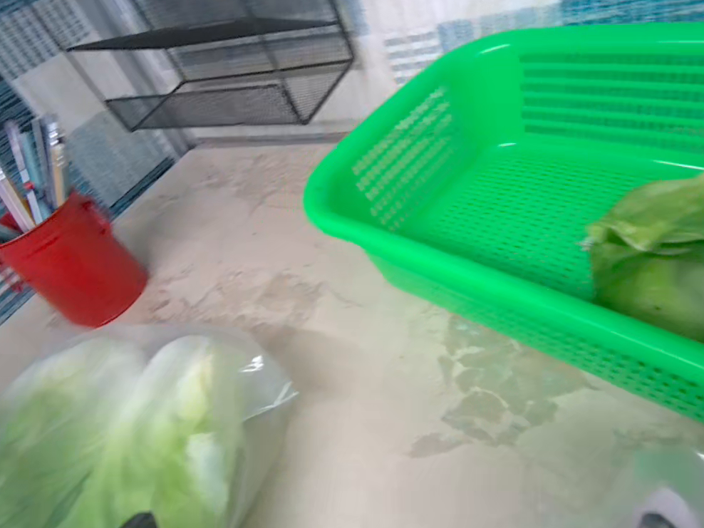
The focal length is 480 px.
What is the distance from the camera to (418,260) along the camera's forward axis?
27.6cm

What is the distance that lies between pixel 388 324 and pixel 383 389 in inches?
2.24

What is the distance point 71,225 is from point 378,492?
15.14 inches

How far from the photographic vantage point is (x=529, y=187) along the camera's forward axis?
1.406 feet

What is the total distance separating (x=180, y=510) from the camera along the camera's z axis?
25.4cm

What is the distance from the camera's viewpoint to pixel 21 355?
558 mm

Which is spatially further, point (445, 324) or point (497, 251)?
point (497, 251)

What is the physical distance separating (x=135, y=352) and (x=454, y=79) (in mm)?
344

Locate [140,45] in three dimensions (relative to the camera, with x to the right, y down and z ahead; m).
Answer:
(-0.261, -0.254, 0.637)

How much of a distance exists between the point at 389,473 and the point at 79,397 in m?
0.194

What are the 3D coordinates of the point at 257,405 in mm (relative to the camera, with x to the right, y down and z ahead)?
(-59, 85, 317)

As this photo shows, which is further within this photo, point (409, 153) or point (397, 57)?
point (397, 57)

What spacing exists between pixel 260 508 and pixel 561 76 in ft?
1.314

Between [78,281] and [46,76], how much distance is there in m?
0.363

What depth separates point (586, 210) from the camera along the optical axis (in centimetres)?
38.1

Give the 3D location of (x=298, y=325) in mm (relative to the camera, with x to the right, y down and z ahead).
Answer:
(-45, 51, 424)

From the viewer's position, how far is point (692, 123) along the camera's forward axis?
1.161ft

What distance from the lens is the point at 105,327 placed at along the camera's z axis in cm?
53.7

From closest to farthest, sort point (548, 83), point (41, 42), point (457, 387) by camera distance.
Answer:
point (457, 387)
point (548, 83)
point (41, 42)

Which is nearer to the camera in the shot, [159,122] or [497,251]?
[497,251]

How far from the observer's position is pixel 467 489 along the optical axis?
0.887 feet

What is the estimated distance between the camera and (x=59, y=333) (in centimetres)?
56.2

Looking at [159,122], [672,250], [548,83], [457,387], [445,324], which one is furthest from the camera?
[159,122]
